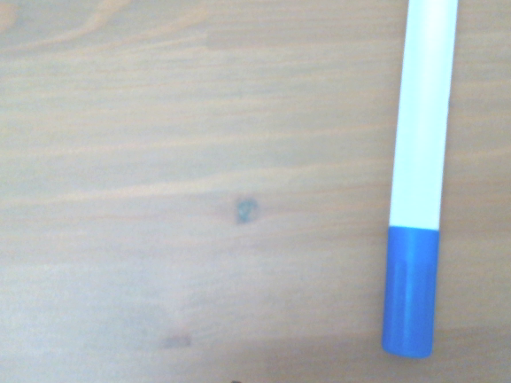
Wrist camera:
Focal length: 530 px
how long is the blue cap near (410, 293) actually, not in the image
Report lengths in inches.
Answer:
1.5 inches
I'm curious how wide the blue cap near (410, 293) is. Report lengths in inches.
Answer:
0.6 inches
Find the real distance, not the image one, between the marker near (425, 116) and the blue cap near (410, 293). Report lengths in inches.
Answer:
2.1 inches
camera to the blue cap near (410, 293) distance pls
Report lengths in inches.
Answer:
6.3 inches
